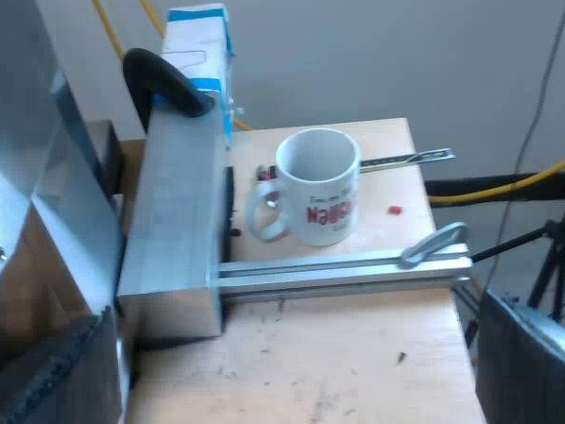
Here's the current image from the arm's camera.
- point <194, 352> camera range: 52.4 cm
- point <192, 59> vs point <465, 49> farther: point <465, 49>
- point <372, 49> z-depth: 119.5 cm
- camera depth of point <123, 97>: 129.5 cm
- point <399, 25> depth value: 115.1 cm
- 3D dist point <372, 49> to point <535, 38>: 32.6 cm
